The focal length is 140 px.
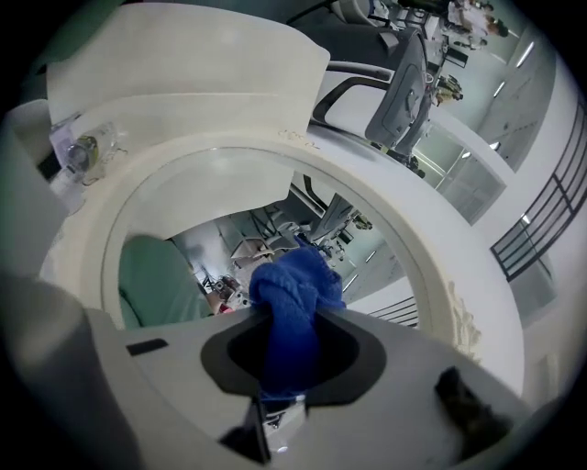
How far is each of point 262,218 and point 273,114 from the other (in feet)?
4.467

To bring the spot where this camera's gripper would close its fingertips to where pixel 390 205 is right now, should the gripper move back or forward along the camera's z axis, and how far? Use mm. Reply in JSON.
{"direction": "forward", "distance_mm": 151}

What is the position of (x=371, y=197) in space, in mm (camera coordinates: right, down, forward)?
(166, -86, 284)

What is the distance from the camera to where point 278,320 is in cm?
8.2

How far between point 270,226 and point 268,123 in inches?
50.10

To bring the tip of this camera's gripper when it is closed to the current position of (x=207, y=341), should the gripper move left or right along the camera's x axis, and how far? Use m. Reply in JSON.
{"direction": "left", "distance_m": 0.035}

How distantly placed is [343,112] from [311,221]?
0.770 m

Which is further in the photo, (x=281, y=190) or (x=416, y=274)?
(x=281, y=190)

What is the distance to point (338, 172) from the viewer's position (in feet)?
1.042

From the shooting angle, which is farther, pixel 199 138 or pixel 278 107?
pixel 278 107

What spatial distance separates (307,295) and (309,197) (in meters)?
0.995

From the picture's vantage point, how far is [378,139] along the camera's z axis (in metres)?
0.610

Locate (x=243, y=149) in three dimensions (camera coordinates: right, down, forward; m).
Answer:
(-0.143, -0.234, 0.323)

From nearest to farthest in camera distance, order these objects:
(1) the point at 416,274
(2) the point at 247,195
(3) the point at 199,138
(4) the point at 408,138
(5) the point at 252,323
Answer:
(5) the point at 252,323 → (1) the point at 416,274 → (3) the point at 199,138 → (2) the point at 247,195 → (4) the point at 408,138

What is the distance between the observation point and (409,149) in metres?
1.017

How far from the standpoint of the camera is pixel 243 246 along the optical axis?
66.75 inches

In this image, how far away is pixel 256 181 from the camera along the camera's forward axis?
66.3 cm

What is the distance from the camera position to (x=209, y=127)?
0.992 feet

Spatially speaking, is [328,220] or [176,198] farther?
[328,220]

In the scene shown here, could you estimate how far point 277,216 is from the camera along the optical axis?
61.20 inches

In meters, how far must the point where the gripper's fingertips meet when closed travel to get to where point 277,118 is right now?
0.590

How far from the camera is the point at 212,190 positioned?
54.0cm

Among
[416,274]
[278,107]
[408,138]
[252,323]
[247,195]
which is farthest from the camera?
[408,138]

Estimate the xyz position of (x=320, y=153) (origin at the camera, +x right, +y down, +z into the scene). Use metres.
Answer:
(0.067, -0.232, 0.354)

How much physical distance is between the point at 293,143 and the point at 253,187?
38.8cm

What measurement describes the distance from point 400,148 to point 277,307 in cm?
165.2

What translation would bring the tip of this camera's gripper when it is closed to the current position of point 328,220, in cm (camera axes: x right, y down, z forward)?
(24.6, -16.9, 91.1)
